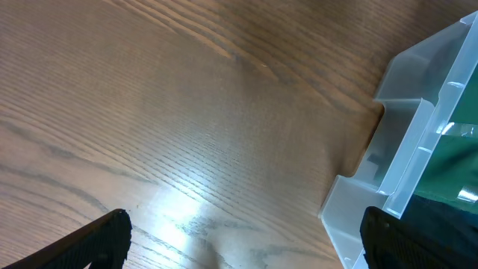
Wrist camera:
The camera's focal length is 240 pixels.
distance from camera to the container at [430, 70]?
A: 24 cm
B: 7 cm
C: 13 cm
A
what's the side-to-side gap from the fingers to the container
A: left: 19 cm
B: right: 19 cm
B
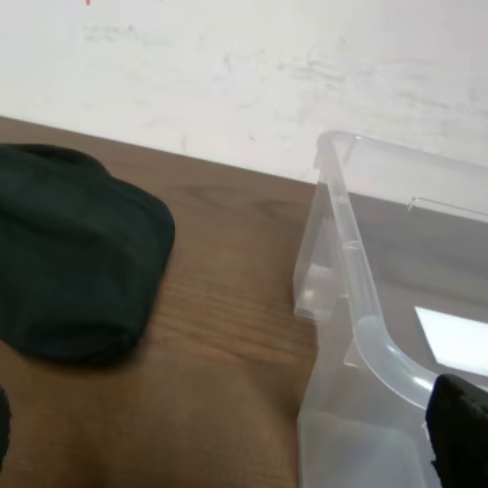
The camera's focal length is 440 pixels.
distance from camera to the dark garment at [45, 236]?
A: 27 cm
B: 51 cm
A
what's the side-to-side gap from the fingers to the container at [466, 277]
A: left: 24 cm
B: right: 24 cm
B
